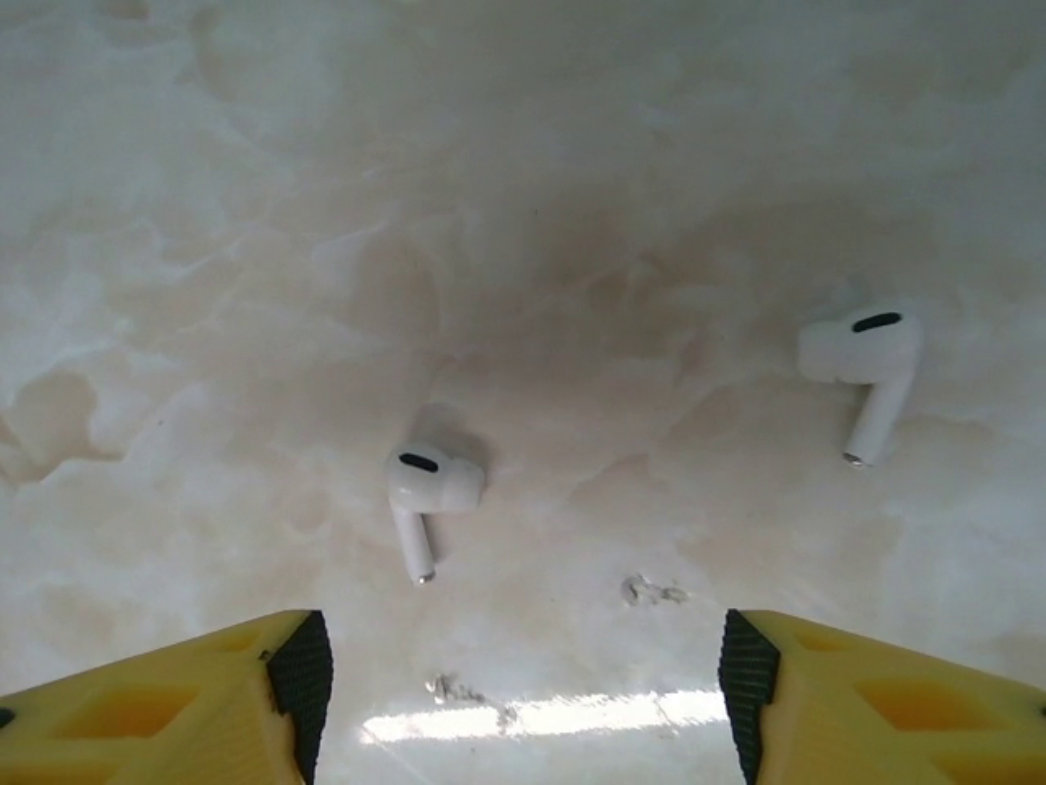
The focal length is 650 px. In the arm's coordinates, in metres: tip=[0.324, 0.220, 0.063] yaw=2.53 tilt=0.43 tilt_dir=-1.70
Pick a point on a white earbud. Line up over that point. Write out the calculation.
White earbud: pixel (873, 347)
Where the gripper would land: (576, 537)
Error right in the image: about 0.058 m
Error up in the image: about 0.043 m
Image right, in the arm's axes = (cos(yaw), sin(yaw)) = (cos(2.53), sin(2.53)) = (-0.819, 0.574)
Image up, in the arm's axes = (-sin(yaw), cos(yaw)) = (-0.574, -0.819)
Move = error right * image right + error up * image up = 0.058 * (-0.819, 0.574) + 0.043 * (-0.574, -0.819) = (-0.072, -0.002) m
New position = tip + move = (0.324, 0.220) + (-0.072, -0.002) = (0.252, 0.218) m
Distance to move = sqrt((-0.072)^2 + (-0.002)^2) = 0.072 m
Lined up to begin with (within 0.02 m)? 0.072 >= 0.02, so no
